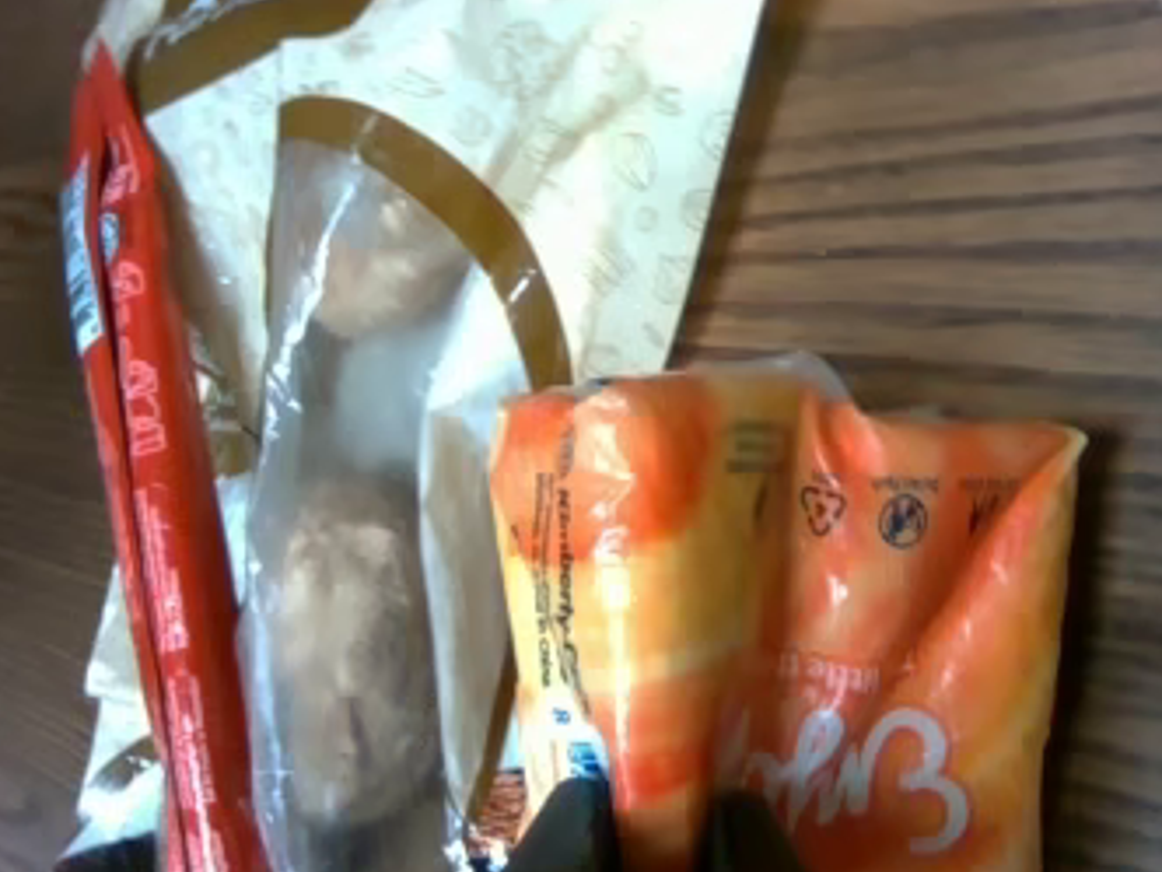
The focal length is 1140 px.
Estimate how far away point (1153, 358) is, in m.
0.109
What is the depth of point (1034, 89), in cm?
11.4
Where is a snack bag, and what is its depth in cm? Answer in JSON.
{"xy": [782, 555], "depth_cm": 9.6}
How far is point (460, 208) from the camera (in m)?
0.127
